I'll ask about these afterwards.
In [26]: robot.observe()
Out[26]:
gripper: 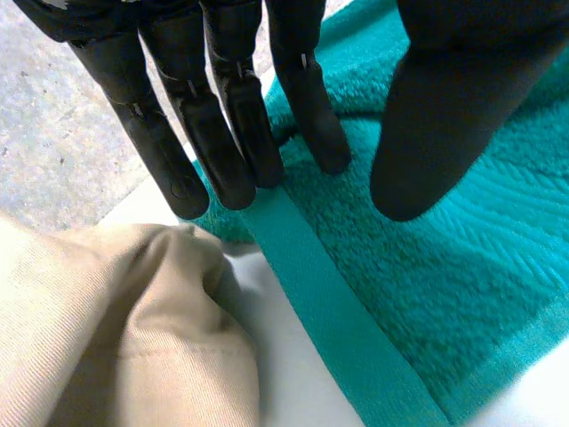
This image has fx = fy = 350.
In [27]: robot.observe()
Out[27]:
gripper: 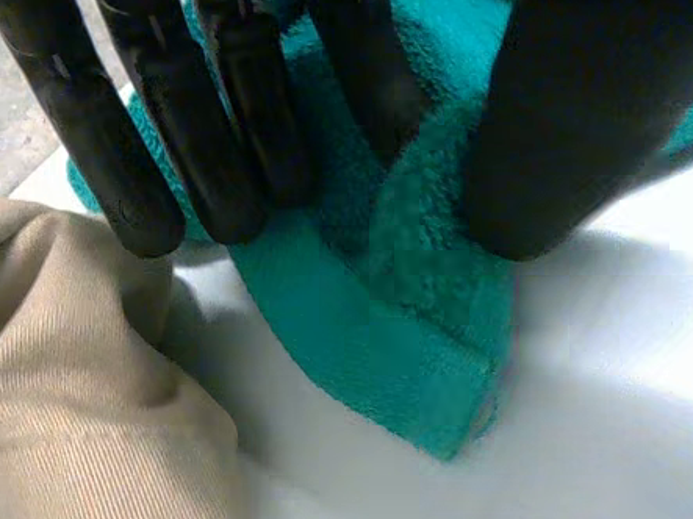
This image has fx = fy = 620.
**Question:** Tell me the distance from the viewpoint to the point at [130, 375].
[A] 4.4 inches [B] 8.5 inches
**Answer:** A

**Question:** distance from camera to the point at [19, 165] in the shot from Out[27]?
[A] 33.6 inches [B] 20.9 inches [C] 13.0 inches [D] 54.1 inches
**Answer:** B

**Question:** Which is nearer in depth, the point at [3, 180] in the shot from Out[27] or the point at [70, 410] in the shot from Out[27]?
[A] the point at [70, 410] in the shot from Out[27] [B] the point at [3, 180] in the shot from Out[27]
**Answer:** A

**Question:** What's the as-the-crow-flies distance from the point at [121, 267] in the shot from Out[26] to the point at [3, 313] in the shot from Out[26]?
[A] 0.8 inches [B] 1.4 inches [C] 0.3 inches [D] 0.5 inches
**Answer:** B

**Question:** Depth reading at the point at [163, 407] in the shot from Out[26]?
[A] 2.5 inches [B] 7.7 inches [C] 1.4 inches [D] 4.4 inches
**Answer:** D

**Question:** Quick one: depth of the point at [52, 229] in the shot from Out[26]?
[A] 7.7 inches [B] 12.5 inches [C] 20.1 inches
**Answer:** C

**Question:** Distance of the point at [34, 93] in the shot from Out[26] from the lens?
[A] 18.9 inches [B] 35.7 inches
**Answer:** A

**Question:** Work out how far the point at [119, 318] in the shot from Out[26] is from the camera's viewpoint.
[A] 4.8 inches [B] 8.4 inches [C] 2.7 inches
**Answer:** A

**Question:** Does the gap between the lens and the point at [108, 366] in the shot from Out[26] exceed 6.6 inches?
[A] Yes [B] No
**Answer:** B

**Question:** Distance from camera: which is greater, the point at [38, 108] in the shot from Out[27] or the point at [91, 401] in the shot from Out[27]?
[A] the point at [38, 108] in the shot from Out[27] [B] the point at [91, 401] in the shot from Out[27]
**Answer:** A

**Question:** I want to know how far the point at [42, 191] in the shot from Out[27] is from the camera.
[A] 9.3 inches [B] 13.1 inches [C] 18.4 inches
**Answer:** C

